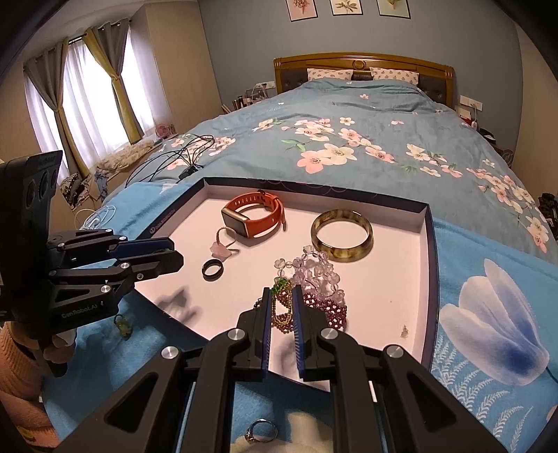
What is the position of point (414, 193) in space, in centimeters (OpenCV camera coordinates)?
(26.3, -9.3, 35.4)

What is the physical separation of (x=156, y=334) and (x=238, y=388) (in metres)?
0.094

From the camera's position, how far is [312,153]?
1.558ft

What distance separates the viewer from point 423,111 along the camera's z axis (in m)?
0.987

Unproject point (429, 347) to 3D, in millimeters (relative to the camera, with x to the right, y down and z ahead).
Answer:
(93, 66, 97)

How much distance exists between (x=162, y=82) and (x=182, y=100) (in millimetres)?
375

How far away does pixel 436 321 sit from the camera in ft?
0.338

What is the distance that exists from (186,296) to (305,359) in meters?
0.157

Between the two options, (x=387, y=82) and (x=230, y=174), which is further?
(x=387, y=82)

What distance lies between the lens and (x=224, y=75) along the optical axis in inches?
82.03

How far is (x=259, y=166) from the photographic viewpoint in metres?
0.481

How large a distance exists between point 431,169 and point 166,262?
0.625 metres

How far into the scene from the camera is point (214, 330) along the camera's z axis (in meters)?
0.159

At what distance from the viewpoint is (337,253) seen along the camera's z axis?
188 mm

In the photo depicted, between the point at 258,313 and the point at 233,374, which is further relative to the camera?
the point at 258,313

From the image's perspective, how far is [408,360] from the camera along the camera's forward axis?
55 millimetres

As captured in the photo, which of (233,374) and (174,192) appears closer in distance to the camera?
(233,374)
